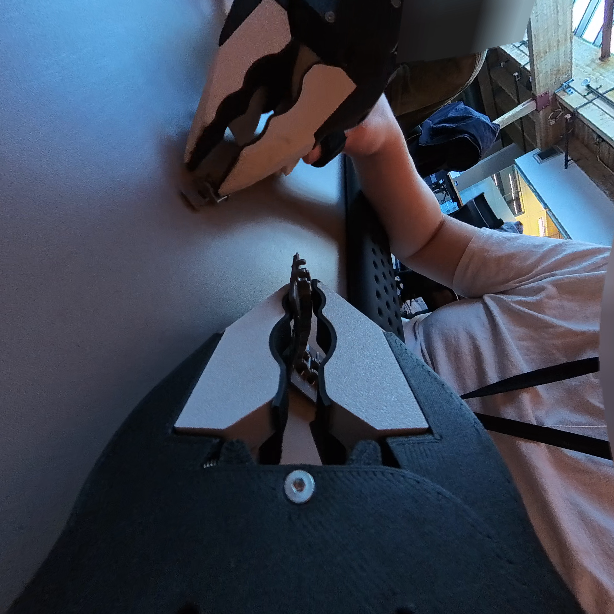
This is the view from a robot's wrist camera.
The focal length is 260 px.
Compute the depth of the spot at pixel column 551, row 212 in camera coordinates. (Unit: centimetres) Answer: 469.1 cm from the camera.
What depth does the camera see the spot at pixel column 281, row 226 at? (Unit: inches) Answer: Maybe 8.2 in.
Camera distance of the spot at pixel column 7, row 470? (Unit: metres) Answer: 0.067 m from the camera.
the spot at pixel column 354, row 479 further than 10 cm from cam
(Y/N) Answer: N.
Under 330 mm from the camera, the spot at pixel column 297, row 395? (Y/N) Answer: Y.
